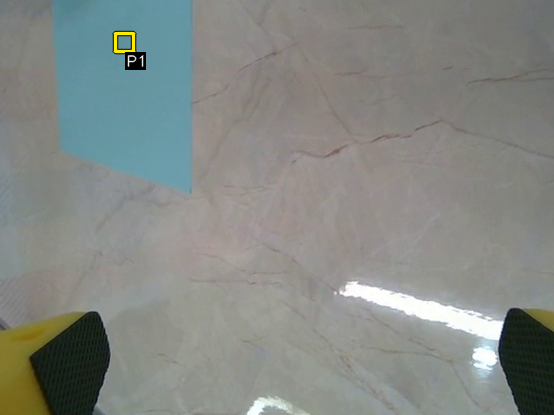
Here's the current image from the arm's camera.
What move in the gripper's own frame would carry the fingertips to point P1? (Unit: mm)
114 millimetres to the left, then 28 millimetres up, then 214 millimetres forward

